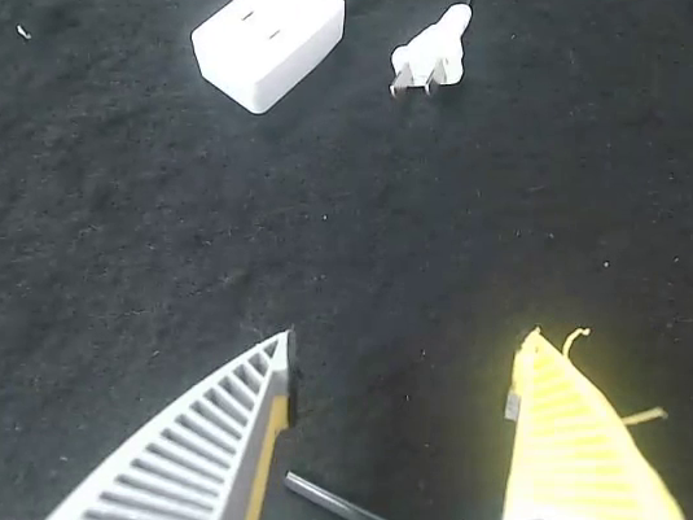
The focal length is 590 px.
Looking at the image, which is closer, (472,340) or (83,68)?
(472,340)

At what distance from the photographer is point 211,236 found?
18.8 centimetres

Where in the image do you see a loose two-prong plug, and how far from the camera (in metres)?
[430, 64], 0.202 metres

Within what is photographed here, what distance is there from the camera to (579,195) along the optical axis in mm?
202

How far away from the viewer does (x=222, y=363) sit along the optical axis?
171mm

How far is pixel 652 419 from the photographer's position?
0.565 feet

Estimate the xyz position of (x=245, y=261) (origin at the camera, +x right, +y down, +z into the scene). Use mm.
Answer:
(-32, 0, 185)

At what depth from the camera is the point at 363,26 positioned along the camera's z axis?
0.740ft

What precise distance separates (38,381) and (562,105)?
19.6 cm

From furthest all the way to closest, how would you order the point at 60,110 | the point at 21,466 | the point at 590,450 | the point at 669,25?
the point at 669,25 > the point at 60,110 > the point at 21,466 > the point at 590,450

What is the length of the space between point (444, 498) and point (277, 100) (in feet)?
0.461

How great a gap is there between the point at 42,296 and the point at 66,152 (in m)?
0.051

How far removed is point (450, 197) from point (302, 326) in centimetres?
6.7

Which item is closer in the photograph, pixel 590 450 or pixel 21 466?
pixel 590 450

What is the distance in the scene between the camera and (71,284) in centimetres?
18.0

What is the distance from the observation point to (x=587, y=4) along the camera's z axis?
23.9cm

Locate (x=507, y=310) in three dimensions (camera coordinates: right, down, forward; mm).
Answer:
(50, 16, 183)

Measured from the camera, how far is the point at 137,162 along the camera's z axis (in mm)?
197

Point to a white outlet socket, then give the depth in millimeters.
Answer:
[270, 52], 190 millimeters
